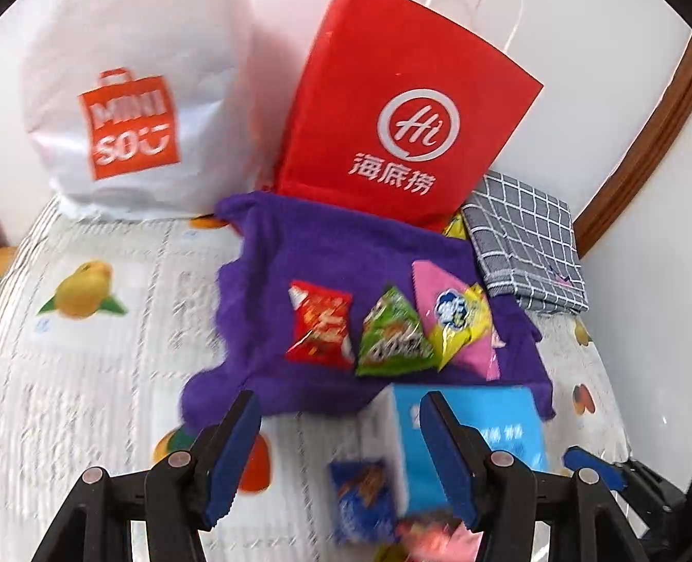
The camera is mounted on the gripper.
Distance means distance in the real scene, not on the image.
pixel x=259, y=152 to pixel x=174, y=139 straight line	10.6 centimetres
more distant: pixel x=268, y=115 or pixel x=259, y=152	Pixel x=268, y=115
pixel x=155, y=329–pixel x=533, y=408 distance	32.6 centimetres
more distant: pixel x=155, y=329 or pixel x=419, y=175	Pixel x=419, y=175
